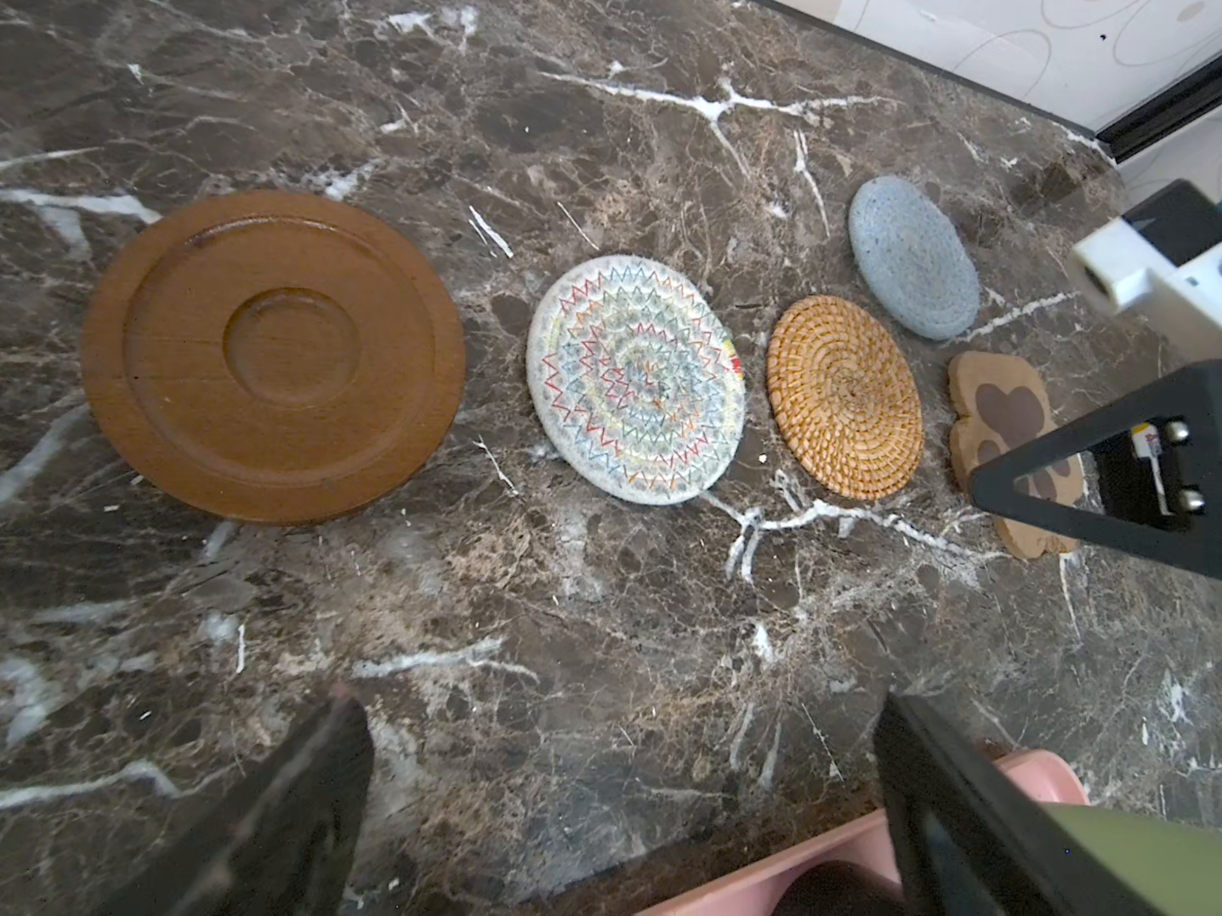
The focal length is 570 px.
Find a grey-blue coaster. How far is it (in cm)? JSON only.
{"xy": [913, 258], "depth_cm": 36.2}
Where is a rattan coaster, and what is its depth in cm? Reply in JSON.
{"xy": [845, 398], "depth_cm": 30.3}
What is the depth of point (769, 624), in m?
0.251
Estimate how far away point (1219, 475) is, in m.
0.181
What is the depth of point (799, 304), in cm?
30.9
